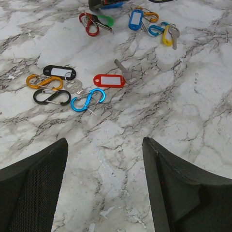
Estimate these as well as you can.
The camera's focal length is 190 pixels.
Let me know if the black carabiner at (x=51, y=96) or the red carabiner at (x=86, y=24) is nearer to the fingertips.
1. the red carabiner
2. the black carabiner
Answer: 2
How far from the tips of my gripper is the blue carabiner at (x=87, y=99)?
1. 19.0 centimeters
2. 13.1 centimeters
Answer: 2
What's the horizontal offset of the orange carabiner at (x=42, y=81) from the tool tip in this view?
1. left 9.4 centimeters
2. right 9.4 centimeters
Answer: 1
In the approach direction, what's the distance between the fingertips and the black key at (x=60, y=72)?
1. 15.3 centimeters
2. 28.2 centimeters
Answer: 1
